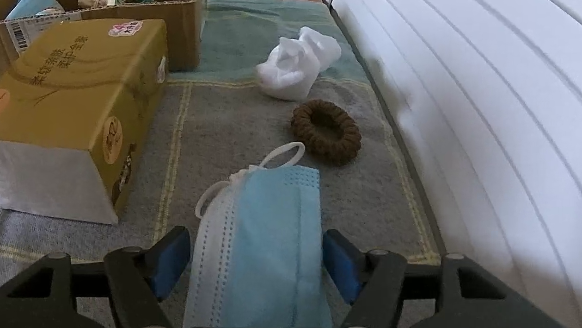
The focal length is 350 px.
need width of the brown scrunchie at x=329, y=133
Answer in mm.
47 mm
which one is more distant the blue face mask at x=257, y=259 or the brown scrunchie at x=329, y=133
The brown scrunchie
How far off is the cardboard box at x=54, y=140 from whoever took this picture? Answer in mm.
135 mm
